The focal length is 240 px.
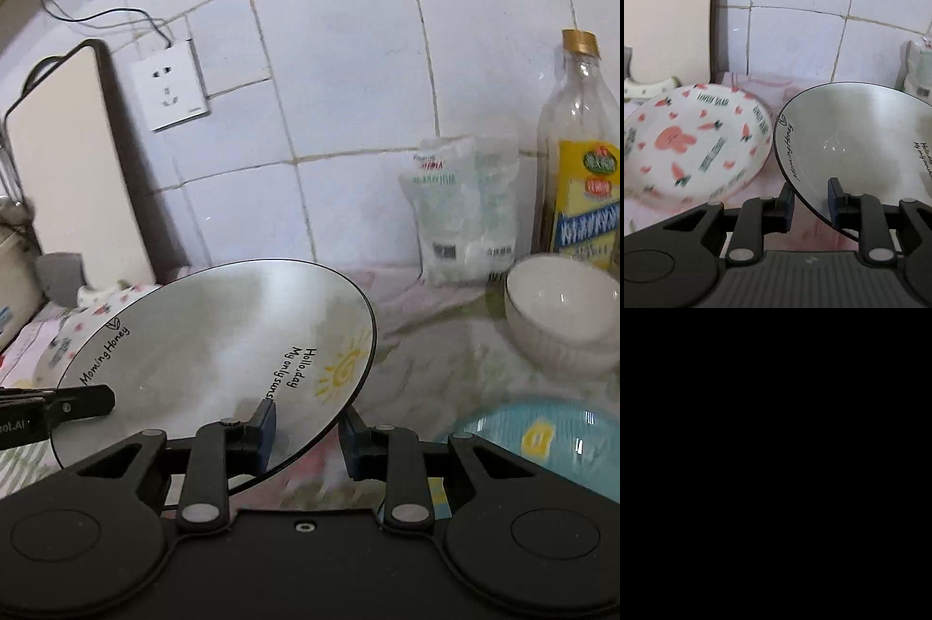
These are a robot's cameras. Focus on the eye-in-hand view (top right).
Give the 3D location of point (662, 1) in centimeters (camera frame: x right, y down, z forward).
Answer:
(-17.7, -21.2, 26.3)

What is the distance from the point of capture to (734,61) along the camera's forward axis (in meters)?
0.385

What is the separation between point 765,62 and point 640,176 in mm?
269

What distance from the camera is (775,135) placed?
181mm

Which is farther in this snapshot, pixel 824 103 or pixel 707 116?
pixel 707 116

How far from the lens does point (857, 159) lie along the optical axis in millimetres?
206

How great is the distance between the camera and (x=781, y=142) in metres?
0.181

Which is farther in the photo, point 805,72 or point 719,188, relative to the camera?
point 805,72

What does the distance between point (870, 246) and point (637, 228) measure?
0.777 feet

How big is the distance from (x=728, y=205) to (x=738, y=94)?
0.152 m

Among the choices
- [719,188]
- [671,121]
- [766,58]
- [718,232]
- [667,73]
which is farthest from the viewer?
[766,58]

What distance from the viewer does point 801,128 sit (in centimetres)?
20.6

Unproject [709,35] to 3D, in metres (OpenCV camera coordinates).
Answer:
(-0.102, -0.166, 0.302)

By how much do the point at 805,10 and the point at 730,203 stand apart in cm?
28.9

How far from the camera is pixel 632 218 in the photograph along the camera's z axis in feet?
0.716

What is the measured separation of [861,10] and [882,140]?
0.730ft

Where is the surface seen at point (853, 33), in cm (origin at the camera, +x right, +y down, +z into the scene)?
(11.7, -19.1, 33.2)

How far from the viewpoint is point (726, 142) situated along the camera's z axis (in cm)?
29.3

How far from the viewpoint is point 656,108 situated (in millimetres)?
301

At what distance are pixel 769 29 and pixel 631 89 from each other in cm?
24.8

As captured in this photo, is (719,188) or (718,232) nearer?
(718,232)

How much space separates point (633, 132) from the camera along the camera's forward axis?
0.886 ft

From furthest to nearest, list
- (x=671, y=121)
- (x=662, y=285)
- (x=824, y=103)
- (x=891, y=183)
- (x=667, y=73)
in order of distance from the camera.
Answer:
1. (x=667, y=73)
2. (x=671, y=121)
3. (x=824, y=103)
4. (x=891, y=183)
5. (x=662, y=285)
